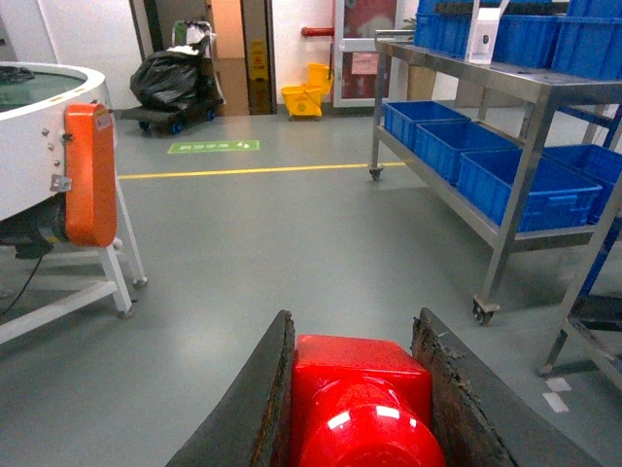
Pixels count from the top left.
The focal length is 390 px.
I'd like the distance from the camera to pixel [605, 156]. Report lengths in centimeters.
168.3 cm

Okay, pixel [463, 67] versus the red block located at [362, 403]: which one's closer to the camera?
the red block located at [362, 403]

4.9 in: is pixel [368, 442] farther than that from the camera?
no

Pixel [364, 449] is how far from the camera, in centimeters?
6.5 cm

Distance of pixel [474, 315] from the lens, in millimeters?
1560 mm

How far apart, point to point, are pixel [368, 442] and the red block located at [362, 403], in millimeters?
9 mm

